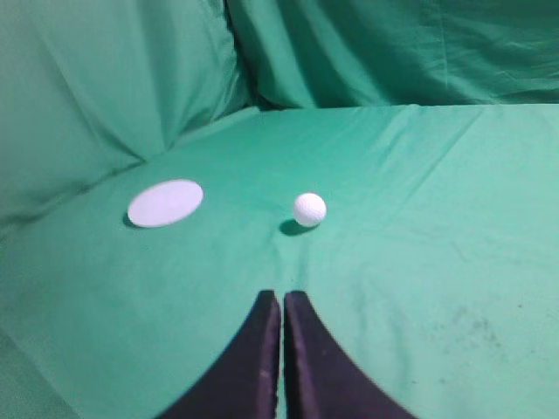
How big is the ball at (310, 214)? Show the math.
True size ~ 4.1 cm
Edges: (310, 193), (310, 227)
Size in pixels = 227 - 193 = 34 px
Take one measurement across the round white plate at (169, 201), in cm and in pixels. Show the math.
True size ~ 12.2 cm
Edges: (129, 218), (201, 187)
Size in pixels = sqrt((201 - 129)**2 + (218 - 187)**2) = 78 px
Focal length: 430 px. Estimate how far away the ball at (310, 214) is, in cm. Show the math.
Depth = focal length * true size / size in pixels = 430 * 4.1 / 34 = 51.9 cm
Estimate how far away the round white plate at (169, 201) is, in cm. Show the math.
Depth = focal length * true size / size in pixels = 430 * 12.2 / 78 = 67.3 cm
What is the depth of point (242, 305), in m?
0.433
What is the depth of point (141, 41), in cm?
85.5
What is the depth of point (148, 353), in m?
0.405
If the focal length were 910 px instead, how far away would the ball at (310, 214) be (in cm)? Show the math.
Depth = focal length * true size / size in pixels = 910 * 4.1 / 34 = 109.7 cm
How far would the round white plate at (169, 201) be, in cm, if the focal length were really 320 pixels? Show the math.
Depth = focal length * true size / size in pixels = 320 * 12.2 / 78 = 50.1 cm
